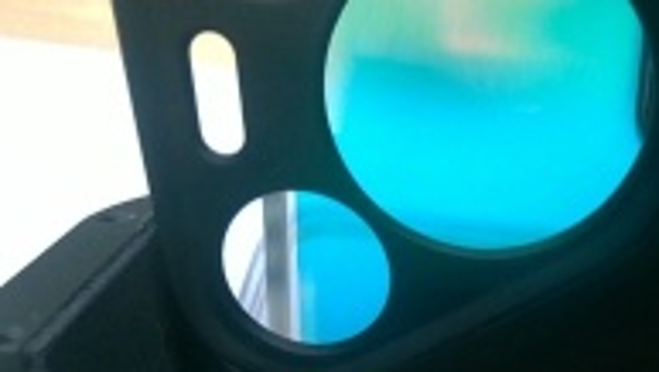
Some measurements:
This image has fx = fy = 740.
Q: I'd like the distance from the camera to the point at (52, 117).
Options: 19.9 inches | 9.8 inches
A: 9.8 inches
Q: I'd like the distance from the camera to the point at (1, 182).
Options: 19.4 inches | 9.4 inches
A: 9.4 inches
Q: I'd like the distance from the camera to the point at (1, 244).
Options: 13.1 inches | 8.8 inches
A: 8.8 inches
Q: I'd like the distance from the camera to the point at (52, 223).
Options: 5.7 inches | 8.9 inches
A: 8.9 inches
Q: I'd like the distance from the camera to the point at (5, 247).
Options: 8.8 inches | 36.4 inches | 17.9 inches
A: 8.8 inches
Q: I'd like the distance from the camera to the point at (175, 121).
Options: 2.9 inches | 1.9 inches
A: 2.9 inches
